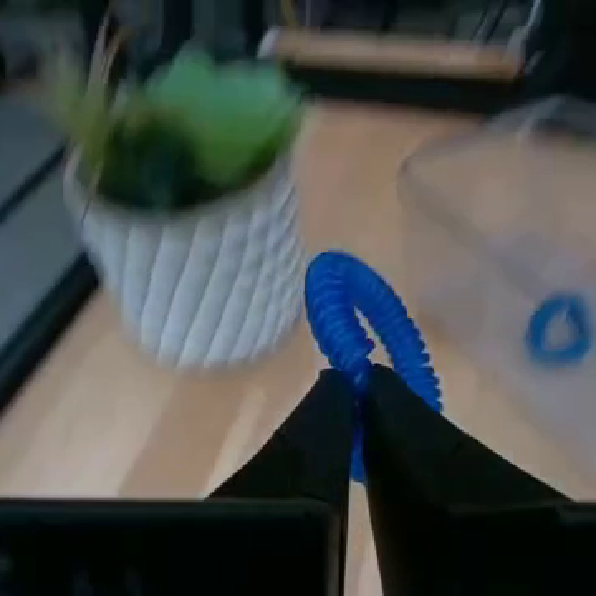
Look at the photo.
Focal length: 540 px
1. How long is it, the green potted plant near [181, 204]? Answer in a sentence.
I'd say 0.186 metres.
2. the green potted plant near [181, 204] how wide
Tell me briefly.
0.125 metres
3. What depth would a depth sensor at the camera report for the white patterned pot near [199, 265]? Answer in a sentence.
It's about 0.286 metres away.
